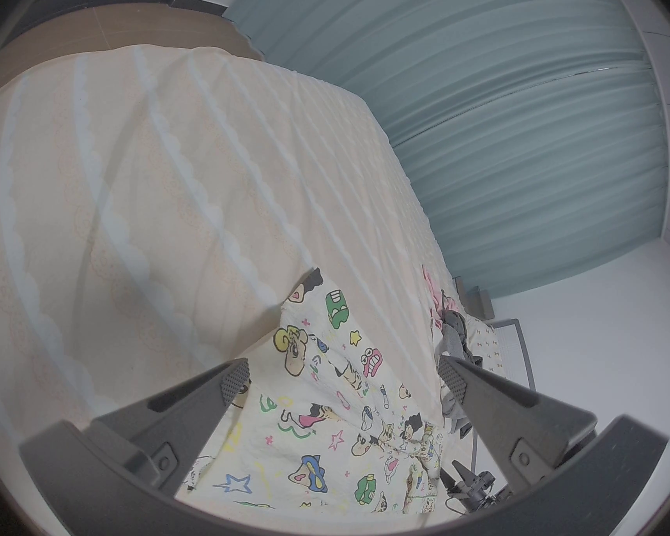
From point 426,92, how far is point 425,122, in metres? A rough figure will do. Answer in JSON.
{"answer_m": 0.19}
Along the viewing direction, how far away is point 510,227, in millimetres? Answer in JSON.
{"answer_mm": 1212}
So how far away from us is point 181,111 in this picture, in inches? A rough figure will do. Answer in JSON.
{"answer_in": 6}
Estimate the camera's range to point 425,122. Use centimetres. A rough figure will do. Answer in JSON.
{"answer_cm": 100}
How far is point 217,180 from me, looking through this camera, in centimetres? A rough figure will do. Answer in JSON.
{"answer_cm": 17}
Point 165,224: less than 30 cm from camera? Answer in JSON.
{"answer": true}
